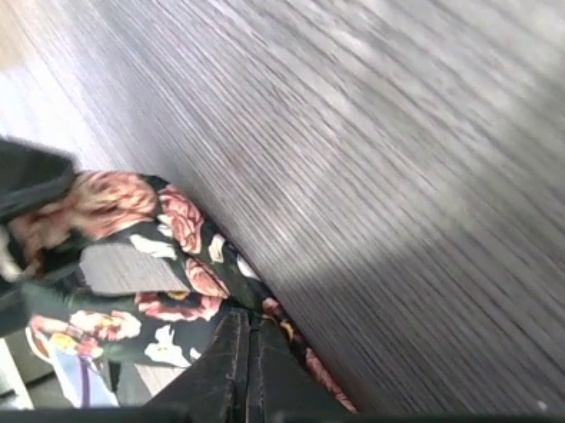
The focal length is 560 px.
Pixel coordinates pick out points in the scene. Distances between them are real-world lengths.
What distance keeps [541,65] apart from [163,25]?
0.341ft

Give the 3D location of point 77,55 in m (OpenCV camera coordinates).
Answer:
(-0.078, -0.059, 0.216)

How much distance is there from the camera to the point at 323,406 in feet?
0.272

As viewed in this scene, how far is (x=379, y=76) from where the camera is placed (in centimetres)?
9.0

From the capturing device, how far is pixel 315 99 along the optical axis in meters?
0.105

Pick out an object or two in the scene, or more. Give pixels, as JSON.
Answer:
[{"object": "tie", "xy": [166, 229]}]

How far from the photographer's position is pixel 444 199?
8.6 cm

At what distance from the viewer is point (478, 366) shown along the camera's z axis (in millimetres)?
91

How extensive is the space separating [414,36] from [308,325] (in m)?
0.075

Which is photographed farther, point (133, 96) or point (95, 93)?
point (95, 93)

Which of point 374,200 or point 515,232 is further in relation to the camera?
point 374,200

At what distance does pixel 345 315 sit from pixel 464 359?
0.103 ft

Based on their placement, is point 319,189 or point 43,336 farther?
point 43,336

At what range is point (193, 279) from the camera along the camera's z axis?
15.5 centimetres

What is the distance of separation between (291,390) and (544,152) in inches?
2.03

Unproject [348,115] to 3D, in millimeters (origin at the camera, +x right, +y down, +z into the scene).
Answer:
(11, -16, 99)

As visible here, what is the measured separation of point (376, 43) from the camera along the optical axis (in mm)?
88

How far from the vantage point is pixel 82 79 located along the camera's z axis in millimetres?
223
